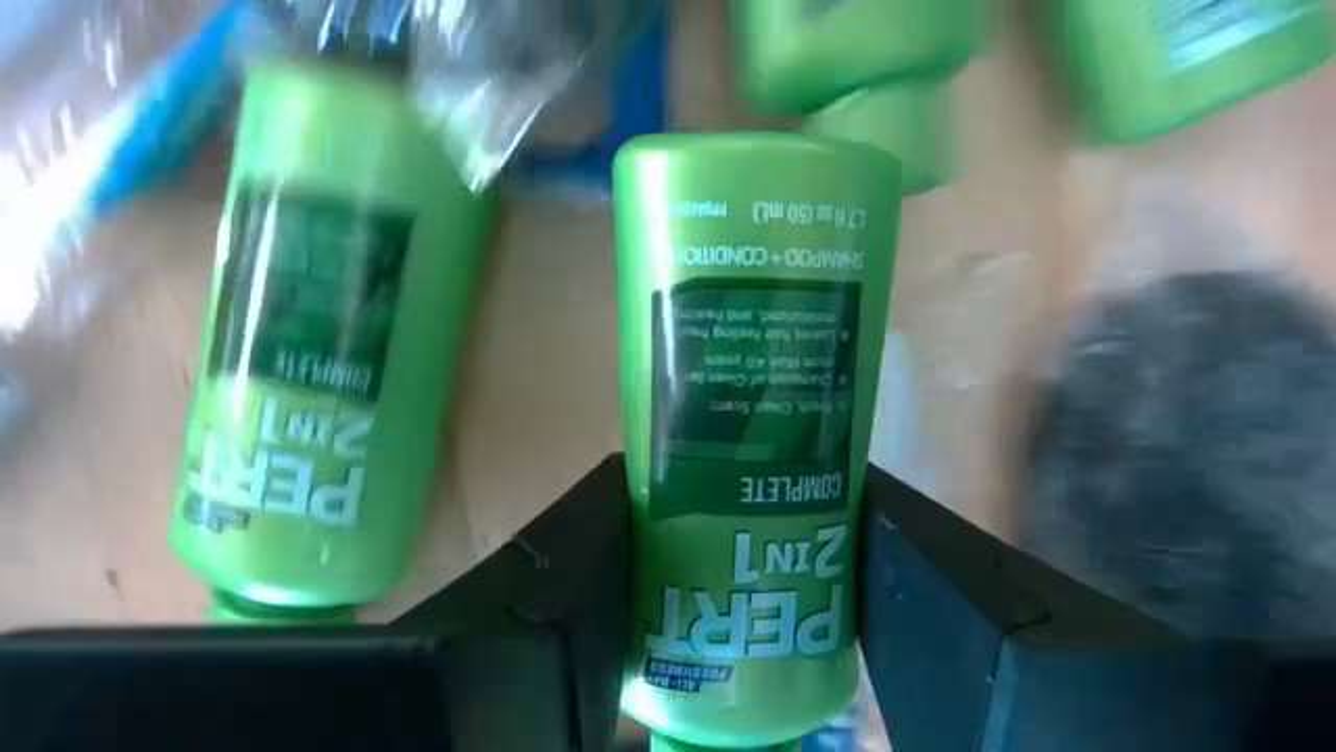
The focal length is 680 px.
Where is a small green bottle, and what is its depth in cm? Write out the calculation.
Position in the image: (752, 377)
Opposite edges: (625, 442), (867, 442)
Span in the image = 867 − 625 = 242 px
Physical span ≈ 2.9 cm
Depth = focal length × physical span / span in the image = 680 × 2.9 / 242 = 8.1 cm
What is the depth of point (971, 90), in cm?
11.4
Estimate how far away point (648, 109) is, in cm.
10.4
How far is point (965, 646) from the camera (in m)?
0.064
